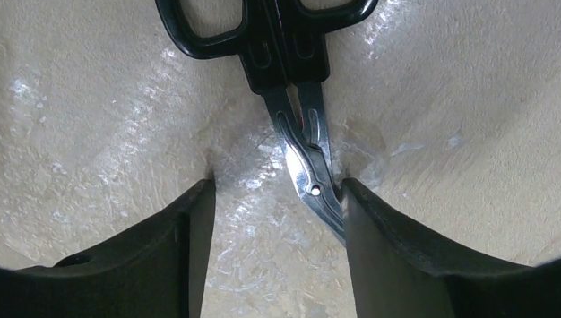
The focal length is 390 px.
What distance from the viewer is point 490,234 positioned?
0.17 meters

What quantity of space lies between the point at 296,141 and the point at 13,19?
0.10 metres

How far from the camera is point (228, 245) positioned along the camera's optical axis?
174 millimetres

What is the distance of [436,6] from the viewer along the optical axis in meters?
0.12

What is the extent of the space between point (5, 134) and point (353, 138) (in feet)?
0.41

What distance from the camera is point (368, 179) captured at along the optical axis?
152 mm

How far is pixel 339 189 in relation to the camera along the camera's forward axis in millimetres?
153

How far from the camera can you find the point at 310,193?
15.3 cm

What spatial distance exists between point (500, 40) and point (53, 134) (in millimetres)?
155

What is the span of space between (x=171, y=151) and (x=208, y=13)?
2.10 inches

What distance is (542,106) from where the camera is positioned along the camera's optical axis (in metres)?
0.14

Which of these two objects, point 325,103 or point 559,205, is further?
point 559,205

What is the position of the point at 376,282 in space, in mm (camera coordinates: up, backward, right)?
(-31, -98, 24)

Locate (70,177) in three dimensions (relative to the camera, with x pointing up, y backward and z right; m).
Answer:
(-0.007, -0.150, -0.081)

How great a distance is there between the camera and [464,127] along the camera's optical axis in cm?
14.1

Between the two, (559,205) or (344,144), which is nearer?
(344,144)

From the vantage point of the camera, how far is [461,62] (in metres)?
0.13

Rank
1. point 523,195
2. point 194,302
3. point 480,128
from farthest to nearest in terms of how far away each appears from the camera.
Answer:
point 523,195
point 480,128
point 194,302

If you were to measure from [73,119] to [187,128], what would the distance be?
40 millimetres

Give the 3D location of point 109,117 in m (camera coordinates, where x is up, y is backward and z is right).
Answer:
(0.014, -0.135, -0.059)

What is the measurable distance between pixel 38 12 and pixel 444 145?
143 millimetres

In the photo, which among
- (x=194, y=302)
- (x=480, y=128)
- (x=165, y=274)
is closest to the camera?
(x=165, y=274)

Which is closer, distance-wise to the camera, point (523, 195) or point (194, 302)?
point (194, 302)
